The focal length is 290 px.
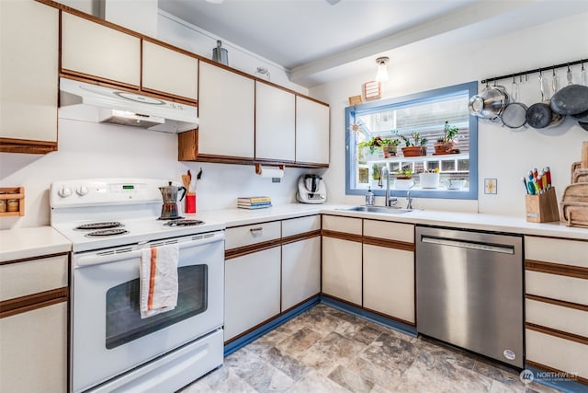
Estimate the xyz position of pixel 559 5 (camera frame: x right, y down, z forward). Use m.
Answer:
(1.74, -1.25, 1.88)

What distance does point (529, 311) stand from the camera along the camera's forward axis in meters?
1.66

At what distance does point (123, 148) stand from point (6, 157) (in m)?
0.58

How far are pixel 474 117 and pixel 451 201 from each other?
0.72 meters

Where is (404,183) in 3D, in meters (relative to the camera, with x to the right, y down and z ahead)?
(1.07, -0.12, 2.77)

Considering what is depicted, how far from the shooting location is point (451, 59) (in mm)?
2506

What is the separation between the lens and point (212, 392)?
1.58m

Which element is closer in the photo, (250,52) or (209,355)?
(209,355)

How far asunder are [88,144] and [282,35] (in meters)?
1.76

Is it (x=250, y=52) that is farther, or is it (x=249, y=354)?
(x=250, y=52)

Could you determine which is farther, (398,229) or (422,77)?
(422,77)

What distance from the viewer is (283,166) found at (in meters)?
2.85

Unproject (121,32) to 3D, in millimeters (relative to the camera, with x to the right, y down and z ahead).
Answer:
(-1019, -968, 1693)

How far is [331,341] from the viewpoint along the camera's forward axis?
2076mm

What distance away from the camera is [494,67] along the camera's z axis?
2.30 metres

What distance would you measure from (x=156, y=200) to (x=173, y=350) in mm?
989

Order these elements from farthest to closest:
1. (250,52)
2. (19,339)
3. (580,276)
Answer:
(250,52)
(580,276)
(19,339)

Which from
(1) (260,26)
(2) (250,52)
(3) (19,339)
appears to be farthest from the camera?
(2) (250,52)

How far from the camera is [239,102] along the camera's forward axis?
2.33 meters

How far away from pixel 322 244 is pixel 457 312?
3.86 feet

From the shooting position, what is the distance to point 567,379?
1568 mm

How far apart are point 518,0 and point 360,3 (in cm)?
102

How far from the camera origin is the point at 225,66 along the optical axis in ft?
7.31
